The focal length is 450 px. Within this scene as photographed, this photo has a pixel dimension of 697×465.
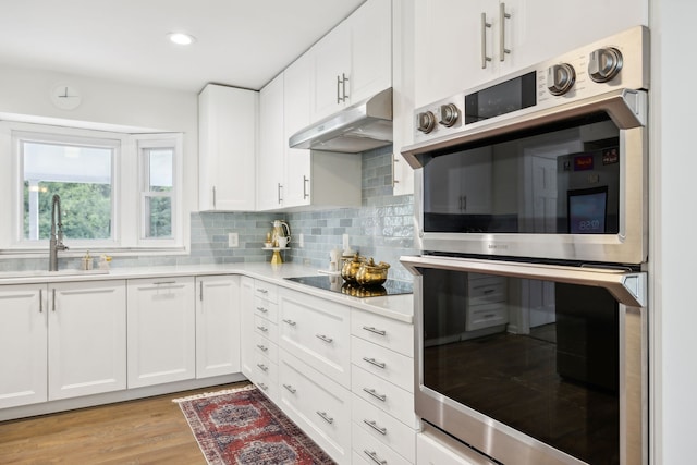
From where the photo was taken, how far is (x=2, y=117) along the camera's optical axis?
336cm

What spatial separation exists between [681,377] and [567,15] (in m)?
0.83

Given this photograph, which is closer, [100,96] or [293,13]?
[293,13]

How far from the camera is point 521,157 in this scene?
3.82ft

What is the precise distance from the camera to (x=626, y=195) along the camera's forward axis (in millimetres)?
906

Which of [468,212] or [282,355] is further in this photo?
[282,355]

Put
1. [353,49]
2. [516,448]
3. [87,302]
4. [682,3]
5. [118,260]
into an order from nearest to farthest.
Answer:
[682,3]
[516,448]
[353,49]
[87,302]
[118,260]

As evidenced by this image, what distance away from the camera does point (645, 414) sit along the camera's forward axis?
0.90 m

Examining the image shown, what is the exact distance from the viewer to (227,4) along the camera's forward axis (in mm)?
2426

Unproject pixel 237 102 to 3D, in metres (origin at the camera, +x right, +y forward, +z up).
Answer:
(-0.92, 3.75, 1.08)

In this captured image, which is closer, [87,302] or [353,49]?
[353,49]

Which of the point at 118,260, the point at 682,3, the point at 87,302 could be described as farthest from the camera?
the point at 118,260

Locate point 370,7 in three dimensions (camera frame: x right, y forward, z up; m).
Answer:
(0.11, 2.27, 1.14)

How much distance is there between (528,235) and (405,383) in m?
0.78

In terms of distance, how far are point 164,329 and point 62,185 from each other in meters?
1.54

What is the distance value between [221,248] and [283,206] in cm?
107

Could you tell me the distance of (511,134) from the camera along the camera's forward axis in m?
1.18

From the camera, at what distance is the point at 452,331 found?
4.63 ft

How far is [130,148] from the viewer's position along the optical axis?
12.7 ft

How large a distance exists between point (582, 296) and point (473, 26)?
2.73 ft

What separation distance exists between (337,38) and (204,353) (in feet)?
8.04

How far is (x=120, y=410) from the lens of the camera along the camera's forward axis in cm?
310

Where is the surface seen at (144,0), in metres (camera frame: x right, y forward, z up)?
(-1.08, 2.37, 1.23)
